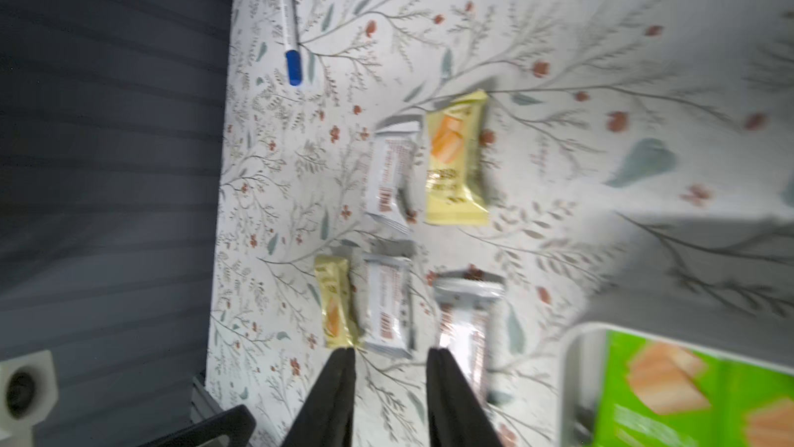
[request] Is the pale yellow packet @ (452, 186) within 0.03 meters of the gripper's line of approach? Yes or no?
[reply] no
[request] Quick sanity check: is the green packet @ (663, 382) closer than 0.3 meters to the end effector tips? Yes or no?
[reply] yes
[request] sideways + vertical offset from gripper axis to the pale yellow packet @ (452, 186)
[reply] right 0.040 meters; down 0.024 meters
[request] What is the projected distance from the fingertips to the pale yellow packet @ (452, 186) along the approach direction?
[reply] 0.145 meters
